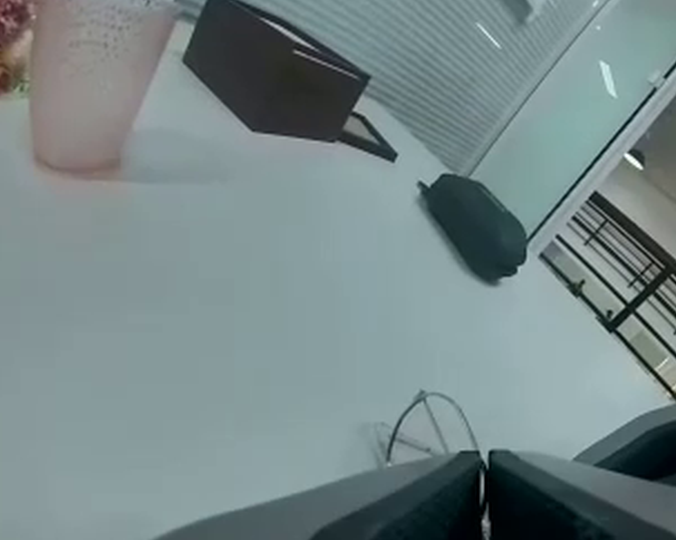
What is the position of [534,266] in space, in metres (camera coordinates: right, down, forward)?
(0.288, -0.008, 0.444)

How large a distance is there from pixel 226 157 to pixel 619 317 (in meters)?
2.098

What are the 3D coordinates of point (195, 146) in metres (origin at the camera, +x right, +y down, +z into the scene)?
(-0.118, -0.097, 0.278)

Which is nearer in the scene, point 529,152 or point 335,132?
point 335,132

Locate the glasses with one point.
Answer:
(433, 420)

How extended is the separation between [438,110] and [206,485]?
109.7 centimetres

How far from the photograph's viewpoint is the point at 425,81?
896mm

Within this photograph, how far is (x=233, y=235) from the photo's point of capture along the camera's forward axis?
21.8 centimetres

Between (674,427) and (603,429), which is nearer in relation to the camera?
(674,427)

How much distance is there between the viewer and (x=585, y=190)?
5.381ft

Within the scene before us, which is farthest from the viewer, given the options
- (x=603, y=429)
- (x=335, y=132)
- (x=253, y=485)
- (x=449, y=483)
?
(x=335, y=132)

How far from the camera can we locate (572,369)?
0.260 m

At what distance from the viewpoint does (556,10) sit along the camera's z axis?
785mm

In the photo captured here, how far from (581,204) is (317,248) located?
6.948 ft

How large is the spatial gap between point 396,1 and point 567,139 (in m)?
1.224

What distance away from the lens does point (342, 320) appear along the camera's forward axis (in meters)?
0.200

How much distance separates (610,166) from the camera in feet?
5.013

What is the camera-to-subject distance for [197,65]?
401mm
